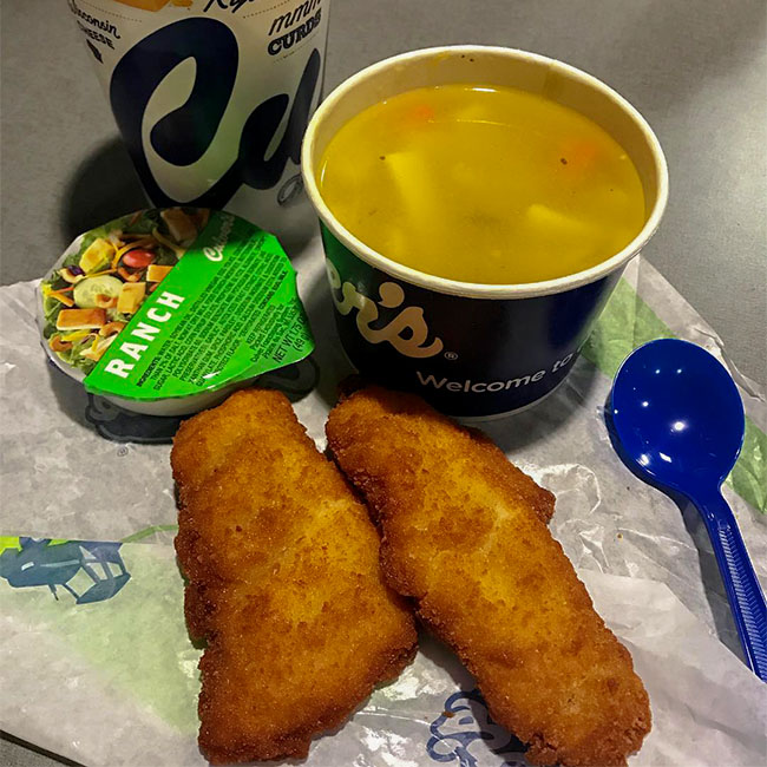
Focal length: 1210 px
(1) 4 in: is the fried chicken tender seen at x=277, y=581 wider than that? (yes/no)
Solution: no
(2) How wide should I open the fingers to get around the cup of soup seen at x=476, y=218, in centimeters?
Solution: about 9.8 cm
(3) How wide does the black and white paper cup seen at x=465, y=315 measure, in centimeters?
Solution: about 10.0 cm
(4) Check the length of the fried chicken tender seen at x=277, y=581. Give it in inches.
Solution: about 3.7 in
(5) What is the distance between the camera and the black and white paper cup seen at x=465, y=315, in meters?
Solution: about 0.311 m
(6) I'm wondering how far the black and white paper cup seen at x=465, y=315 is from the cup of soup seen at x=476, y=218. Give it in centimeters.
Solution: about 3.0 cm
